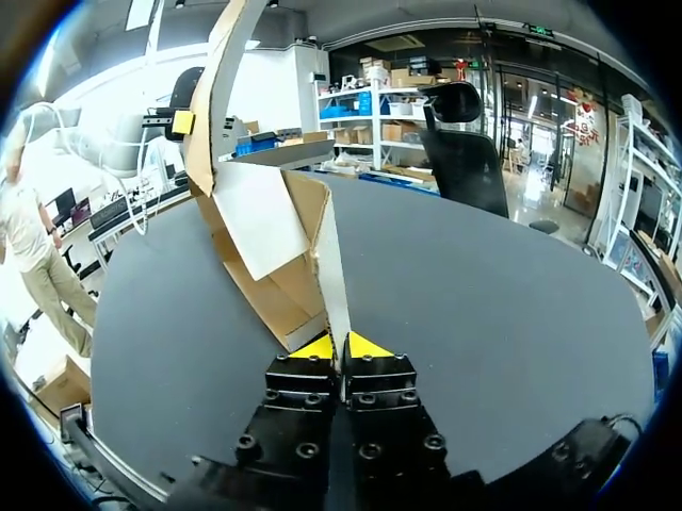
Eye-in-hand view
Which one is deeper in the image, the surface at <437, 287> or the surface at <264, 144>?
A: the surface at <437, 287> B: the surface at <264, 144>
B
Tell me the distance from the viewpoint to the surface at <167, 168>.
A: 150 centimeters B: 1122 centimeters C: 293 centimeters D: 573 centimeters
A
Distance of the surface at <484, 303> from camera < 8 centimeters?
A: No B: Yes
A
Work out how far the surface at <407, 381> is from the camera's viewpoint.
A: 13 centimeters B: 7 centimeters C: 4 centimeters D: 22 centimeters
B
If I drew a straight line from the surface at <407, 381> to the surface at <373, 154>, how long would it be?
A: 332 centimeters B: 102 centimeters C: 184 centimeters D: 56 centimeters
A
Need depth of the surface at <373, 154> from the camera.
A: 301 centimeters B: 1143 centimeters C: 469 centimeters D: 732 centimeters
A
